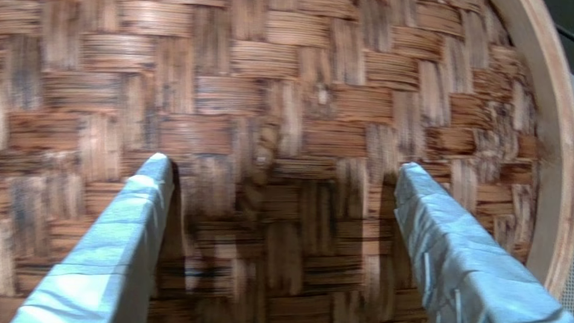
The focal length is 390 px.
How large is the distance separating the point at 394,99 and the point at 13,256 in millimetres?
154

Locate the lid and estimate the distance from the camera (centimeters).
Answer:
[252, 62], 14.8 centimeters

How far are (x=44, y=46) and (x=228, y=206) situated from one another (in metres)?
0.087

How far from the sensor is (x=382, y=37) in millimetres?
161

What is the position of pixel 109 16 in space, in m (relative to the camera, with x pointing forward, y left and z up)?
(0.139, 0.064, 0.052)

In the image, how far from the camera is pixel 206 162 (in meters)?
0.141

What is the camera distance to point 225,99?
0.473ft

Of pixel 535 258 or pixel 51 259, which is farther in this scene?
pixel 535 258

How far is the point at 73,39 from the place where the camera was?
0.136 m

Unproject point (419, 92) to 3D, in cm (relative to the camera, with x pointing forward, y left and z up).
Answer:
(16.5, -5.2, 2.7)

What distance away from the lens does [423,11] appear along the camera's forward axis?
16.8 cm

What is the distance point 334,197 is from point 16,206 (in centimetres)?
11.6

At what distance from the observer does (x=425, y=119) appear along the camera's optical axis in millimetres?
165

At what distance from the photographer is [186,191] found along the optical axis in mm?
140

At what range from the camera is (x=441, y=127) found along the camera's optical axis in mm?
167

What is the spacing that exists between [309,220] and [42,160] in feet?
0.324
